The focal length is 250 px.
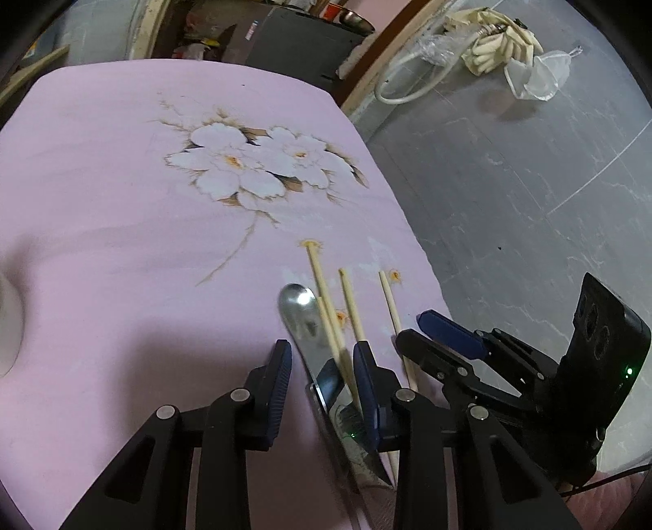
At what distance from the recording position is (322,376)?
12.3 centimetres

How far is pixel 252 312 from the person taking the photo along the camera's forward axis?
123 millimetres

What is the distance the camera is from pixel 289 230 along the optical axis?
0.160m

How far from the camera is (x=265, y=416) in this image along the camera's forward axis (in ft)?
0.230

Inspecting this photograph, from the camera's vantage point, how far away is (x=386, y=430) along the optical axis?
66 mm

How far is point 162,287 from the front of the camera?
0.343 feet

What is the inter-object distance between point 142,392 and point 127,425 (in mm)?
18

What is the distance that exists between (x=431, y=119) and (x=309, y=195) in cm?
69.7

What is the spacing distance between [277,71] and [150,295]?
110.6cm

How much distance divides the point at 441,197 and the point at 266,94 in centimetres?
56.8

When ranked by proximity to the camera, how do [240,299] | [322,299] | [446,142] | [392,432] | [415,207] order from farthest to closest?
[415,207]
[446,142]
[322,299]
[240,299]
[392,432]

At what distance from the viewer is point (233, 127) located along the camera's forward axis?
0.187 meters

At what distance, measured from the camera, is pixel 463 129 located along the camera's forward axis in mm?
526

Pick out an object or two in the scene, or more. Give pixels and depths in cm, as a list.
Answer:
- pink flowered cloth (122,212): 10.7 cm
- steel spoon (300,312): 13.4 cm
- grey floor (509,196): 46.2 cm

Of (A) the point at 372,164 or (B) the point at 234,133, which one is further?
(A) the point at 372,164

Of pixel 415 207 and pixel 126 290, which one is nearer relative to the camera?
pixel 126 290

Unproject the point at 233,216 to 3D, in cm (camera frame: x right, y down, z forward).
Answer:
(-5.5, -4.1, 14.4)

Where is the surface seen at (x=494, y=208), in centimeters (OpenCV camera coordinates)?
(43.4, -19.2, 50.4)
